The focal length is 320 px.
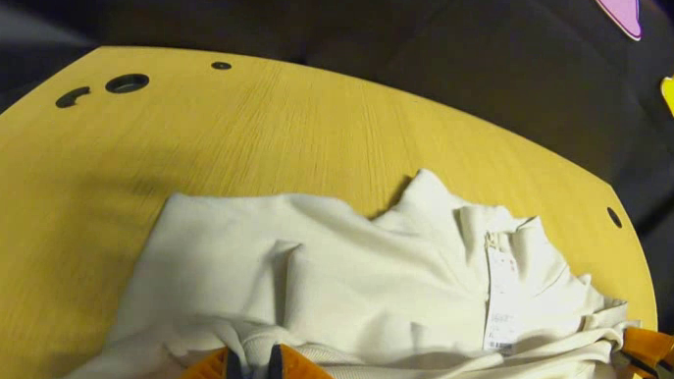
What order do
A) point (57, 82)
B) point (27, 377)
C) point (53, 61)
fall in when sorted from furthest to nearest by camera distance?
point (53, 61) > point (57, 82) > point (27, 377)

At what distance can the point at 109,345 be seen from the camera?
0.363 ft

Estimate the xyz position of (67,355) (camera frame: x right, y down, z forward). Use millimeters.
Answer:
(-137, 101, 97)

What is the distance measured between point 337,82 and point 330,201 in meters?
0.25

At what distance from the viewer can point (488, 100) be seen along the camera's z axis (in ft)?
1.41

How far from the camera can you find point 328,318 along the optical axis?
0.530 ft

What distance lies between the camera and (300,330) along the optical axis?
151 mm

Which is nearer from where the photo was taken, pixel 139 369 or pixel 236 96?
pixel 139 369

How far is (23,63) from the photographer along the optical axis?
10.88 inches

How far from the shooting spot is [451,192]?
30.1 centimetres

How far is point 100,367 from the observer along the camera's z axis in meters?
0.10

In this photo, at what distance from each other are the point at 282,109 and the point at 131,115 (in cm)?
15.7

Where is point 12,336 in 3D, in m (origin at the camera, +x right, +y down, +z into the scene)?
(-0.178, 0.094, 0.084)

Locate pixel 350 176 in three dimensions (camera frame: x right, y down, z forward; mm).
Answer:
(12, -13, 274)

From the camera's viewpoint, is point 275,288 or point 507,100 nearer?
point 275,288

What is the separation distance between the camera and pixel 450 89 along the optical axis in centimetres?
42.6

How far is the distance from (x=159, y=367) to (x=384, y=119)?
1.142ft

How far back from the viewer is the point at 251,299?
16.1cm

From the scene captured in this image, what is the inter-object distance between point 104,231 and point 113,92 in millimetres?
223

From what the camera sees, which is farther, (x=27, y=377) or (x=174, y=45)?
(x=174, y=45)

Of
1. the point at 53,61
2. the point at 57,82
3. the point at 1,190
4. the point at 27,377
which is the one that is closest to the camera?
the point at 27,377

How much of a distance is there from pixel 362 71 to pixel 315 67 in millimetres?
69

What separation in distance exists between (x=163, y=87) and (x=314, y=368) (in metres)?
0.35
